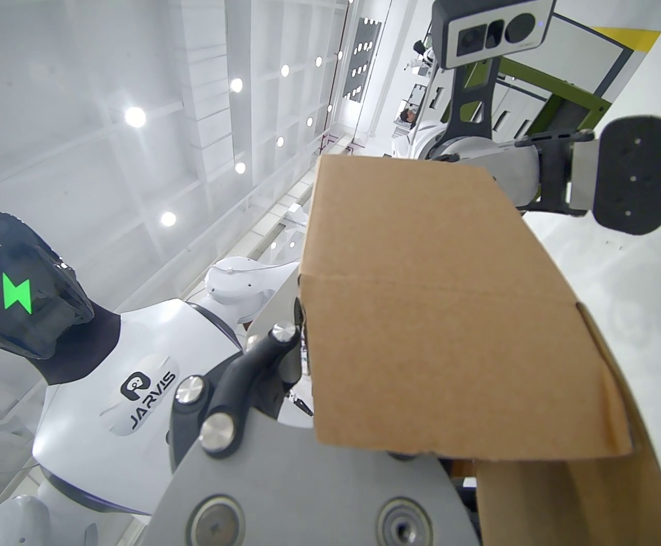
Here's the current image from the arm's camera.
In this image, the depth of the spot at (482, 58) is roughly 14.5 cm.
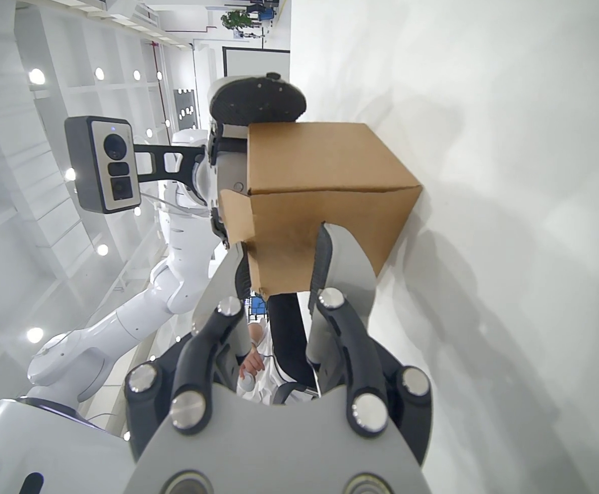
In this image, the depth of the spot at (436, 27) is roughly 8.5 cm.
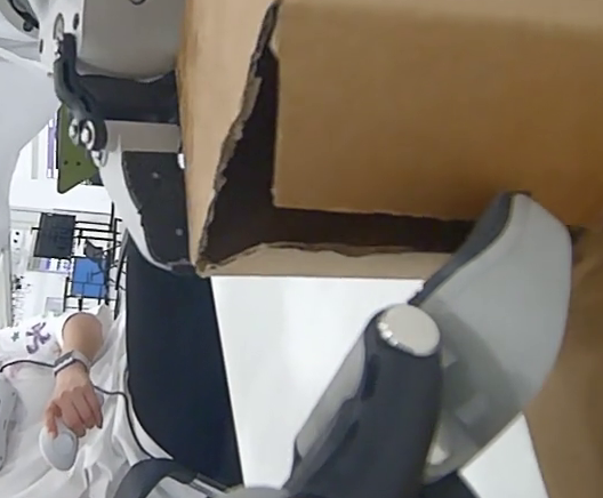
In this image, the depth of the spot at (501, 382) is roughly 8.7 cm.
